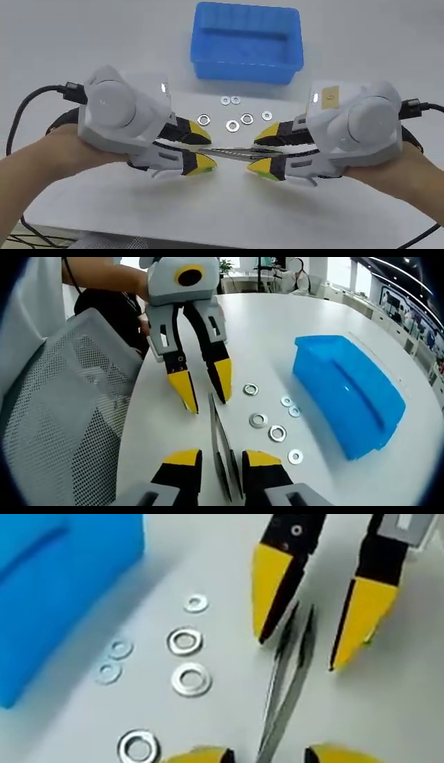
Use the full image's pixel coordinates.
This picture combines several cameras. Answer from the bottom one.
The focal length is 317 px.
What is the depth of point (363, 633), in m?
0.143
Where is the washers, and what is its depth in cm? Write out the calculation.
Location: (189, 679)
Edges: (171, 680), (210, 680)
Size in the image = 210 - 171 = 39 px
Actual size: about 1.9 cm
Distance = focal length * actual size / size in the image = 317 * 1.9 / 39 = 15.4 cm
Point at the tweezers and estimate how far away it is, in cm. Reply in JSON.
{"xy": [282, 696], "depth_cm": 15.0}
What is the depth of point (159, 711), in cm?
13.5
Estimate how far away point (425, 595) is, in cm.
22.8
